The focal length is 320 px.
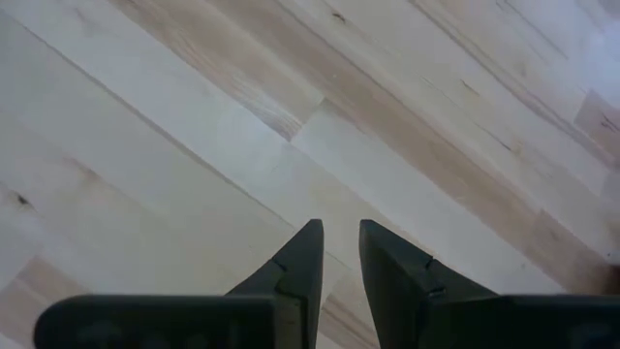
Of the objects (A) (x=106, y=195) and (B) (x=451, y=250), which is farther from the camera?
(B) (x=451, y=250)

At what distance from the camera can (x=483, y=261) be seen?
0.768 ft

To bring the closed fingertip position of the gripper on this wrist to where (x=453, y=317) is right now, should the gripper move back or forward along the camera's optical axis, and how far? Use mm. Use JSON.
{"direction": "back", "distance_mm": 62}

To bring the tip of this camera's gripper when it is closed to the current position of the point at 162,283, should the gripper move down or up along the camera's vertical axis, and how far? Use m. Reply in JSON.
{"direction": "down", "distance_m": 0.045}

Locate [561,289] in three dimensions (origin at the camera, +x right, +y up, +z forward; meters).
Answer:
(0.198, -0.090, 0.246)

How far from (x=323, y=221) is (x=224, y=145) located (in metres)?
0.081

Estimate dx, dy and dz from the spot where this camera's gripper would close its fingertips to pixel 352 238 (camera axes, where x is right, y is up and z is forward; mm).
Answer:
(18, -24, 104)

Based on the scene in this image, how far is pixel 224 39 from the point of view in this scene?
0.213 m

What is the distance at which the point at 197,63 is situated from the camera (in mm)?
206

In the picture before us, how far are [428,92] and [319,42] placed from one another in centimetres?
9.3

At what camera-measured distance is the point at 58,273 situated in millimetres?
172

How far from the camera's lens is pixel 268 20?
0.222 meters

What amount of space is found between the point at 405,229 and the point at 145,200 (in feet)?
0.563

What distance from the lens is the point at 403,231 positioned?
0.223 m

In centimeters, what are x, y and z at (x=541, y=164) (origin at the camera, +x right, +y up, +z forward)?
(19.3, 1.0, 26.0)

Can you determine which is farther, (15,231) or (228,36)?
(228,36)

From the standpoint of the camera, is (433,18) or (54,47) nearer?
(54,47)

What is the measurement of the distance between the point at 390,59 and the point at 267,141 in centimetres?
11.6

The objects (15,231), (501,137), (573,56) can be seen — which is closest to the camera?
(15,231)

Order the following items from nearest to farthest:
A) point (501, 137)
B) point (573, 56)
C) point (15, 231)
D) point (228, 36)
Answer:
point (15, 231), point (228, 36), point (501, 137), point (573, 56)

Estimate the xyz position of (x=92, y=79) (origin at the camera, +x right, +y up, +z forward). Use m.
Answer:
(-0.133, 0.059, 0.190)

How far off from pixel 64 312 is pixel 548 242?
30.9cm

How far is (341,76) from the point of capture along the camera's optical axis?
0.229 meters

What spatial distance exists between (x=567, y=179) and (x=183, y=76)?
12.36 inches

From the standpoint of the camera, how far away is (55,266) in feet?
0.565

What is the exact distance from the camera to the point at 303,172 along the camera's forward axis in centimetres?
21.3

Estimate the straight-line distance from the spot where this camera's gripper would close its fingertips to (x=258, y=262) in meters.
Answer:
0.104
